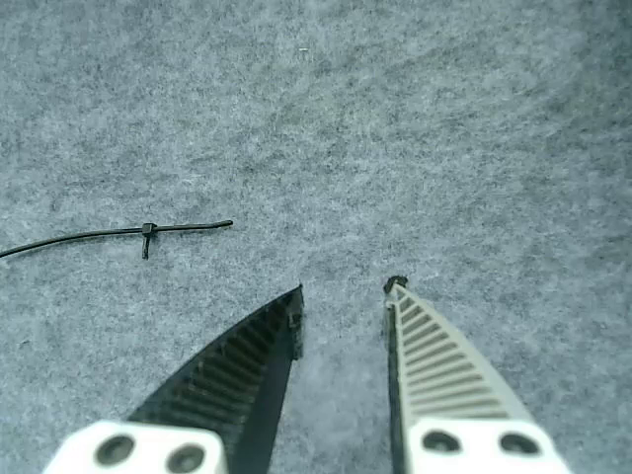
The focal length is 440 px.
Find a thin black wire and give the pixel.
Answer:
(148,229)

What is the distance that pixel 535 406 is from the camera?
5.81 inches

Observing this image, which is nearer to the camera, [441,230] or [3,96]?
[441,230]

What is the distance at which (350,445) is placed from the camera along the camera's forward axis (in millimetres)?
158

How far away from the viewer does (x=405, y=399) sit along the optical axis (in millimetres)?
90

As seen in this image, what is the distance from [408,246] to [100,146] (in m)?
0.131

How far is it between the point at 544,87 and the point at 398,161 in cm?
5.4

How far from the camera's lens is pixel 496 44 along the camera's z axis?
15.5 cm

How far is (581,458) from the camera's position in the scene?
14.4cm

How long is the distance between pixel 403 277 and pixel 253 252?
2.23 inches

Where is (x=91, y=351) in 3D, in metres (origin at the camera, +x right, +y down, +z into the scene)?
(-0.091, 0.046, 0.181)

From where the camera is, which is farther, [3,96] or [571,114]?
[3,96]

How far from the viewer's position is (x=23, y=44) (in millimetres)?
195

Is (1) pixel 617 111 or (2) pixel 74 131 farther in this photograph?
(2) pixel 74 131

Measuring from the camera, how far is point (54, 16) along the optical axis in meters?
0.192

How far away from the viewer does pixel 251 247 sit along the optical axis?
169 millimetres

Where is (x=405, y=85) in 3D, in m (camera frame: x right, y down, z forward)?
(0.032, -0.054, 0.160)

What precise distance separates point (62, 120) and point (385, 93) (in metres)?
0.135
